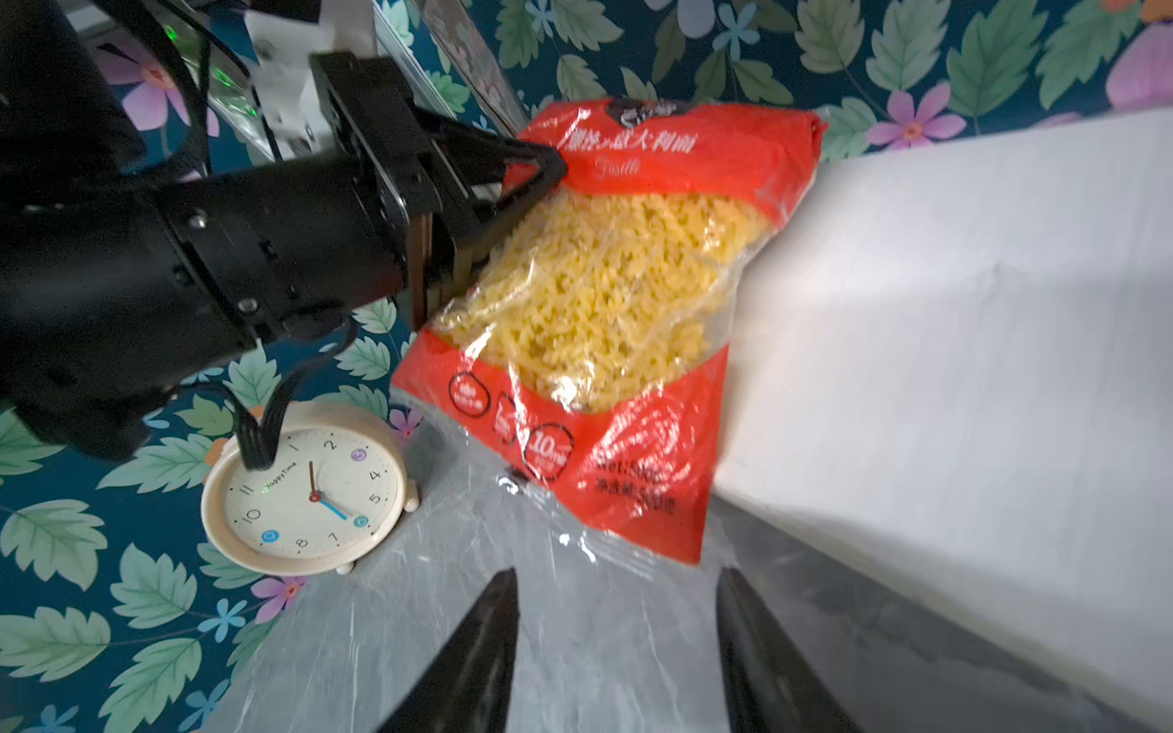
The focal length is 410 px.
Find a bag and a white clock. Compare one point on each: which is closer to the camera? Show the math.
Bag: pixel (576, 355), depth ≈ 17.4 cm
White clock: pixel (299, 517), depth ≈ 31.1 cm
Comparison: 17.4 < 31.1
Closer: bag
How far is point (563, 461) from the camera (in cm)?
16.8
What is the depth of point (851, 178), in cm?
23.0
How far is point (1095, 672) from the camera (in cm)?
8.5
